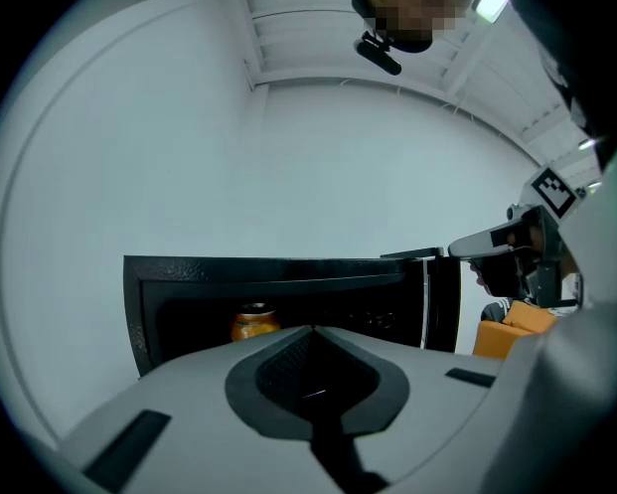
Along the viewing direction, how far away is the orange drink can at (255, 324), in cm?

Approximately 14.6 cm.

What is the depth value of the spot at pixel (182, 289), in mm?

Approximately 92 mm.

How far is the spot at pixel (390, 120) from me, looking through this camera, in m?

Approximately 0.964 m.

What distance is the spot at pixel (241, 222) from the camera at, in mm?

Approximately 879 mm.

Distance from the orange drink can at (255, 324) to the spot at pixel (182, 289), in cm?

Approximately 8.4 cm.

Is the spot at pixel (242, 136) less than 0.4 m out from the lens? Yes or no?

No.

